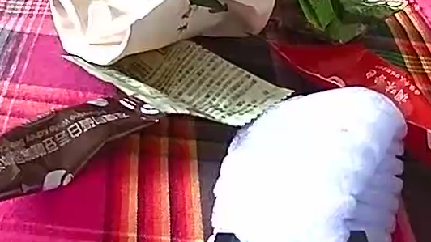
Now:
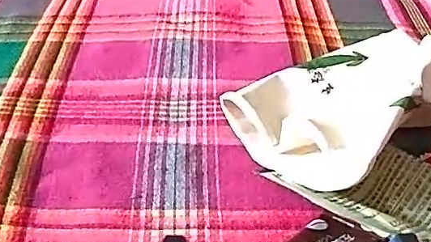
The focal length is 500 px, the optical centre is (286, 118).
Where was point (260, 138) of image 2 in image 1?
[75, 32]
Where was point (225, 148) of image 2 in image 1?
[43, 37]
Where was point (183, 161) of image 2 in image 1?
[3, 43]
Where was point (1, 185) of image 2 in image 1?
out of view
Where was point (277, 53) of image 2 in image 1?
out of view
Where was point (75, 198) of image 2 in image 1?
out of view
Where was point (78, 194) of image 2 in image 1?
out of view
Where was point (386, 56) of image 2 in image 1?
out of view
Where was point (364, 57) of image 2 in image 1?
out of view
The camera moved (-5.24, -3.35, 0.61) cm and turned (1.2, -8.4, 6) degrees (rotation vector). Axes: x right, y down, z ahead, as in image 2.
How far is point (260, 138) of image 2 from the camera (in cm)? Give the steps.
Match in image 1: (75, 32)
Lens distortion: too large to triangulate
Depth: about 19.5 cm
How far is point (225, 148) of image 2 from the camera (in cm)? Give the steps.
Match in image 1: (43, 37)
Lens distortion: too large to triangulate
Depth: about 20.1 cm
